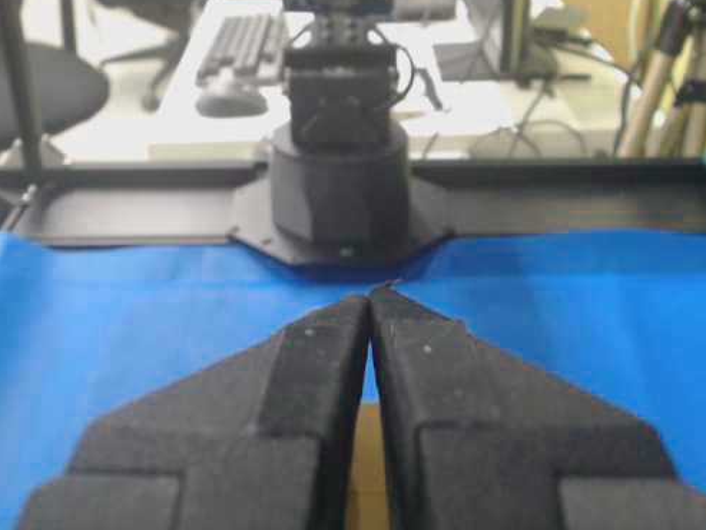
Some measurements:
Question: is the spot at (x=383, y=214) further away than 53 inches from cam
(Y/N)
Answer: N

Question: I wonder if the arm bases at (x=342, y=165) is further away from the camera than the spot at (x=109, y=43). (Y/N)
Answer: N

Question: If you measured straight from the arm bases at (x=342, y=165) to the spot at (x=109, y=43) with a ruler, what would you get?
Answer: 301.6 centimeters

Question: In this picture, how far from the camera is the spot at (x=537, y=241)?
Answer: 80.7 centimeters

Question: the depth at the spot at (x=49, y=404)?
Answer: 61.4 centimeters

